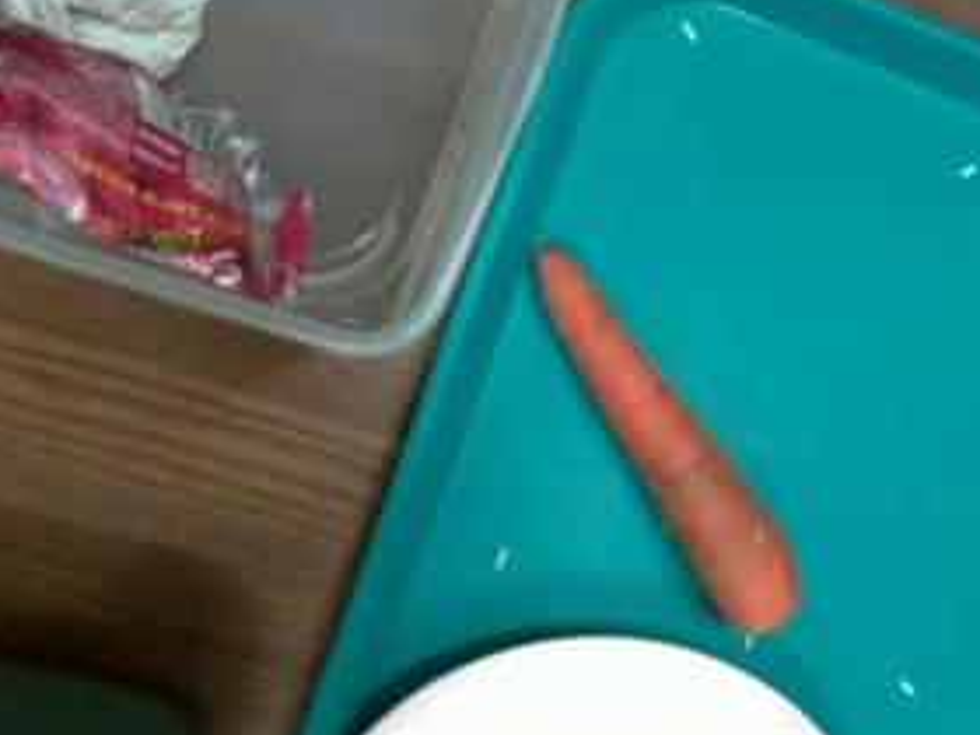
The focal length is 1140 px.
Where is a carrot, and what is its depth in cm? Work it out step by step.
Pixel: (708, 502)
Endpoints: (549, 248), (783, 622)
Span in pixels = √((783 − 549)² + (622 − 248)²) = 441 px
True span ≈ 13.0 cm
Distance = focal length × true span / span in pixels = 1140 × 13.0 / 441 = 33.6 cm
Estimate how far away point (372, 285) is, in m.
0.34
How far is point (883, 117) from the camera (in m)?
0.36
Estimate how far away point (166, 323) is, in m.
0.33
